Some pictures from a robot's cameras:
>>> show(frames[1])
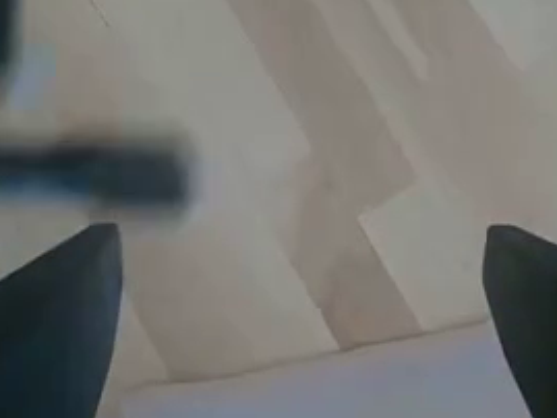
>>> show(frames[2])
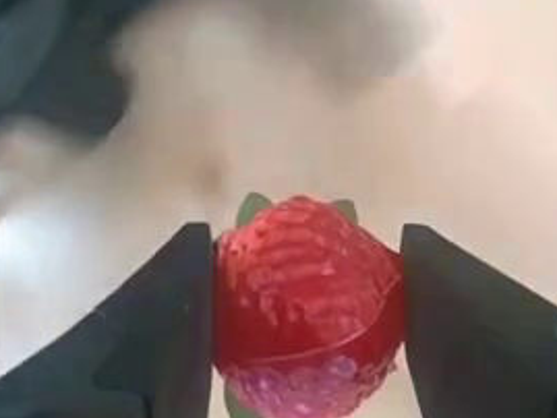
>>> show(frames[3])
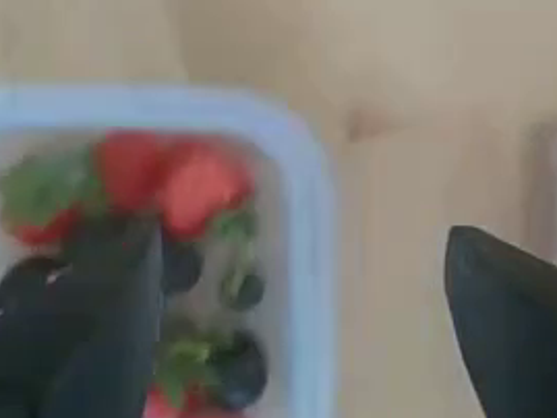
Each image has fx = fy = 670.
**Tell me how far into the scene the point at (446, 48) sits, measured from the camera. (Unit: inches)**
8.8 inches

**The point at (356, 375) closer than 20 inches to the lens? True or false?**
true

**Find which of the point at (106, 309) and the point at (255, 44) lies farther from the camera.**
the point at (255, 44)

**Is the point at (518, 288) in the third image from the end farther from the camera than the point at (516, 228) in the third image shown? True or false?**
false

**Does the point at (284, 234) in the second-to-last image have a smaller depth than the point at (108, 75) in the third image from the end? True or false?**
true

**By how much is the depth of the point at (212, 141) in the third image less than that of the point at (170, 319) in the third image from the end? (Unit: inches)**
7.0 inches

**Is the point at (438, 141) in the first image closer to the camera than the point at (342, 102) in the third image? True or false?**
false

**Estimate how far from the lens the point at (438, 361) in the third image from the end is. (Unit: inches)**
15.5 inches

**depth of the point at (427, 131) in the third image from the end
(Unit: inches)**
16.6 inches

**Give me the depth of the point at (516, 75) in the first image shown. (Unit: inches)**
17.0 inches

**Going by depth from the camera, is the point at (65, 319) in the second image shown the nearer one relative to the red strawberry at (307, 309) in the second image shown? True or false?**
false

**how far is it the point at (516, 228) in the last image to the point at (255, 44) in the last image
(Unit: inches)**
4.3 inches

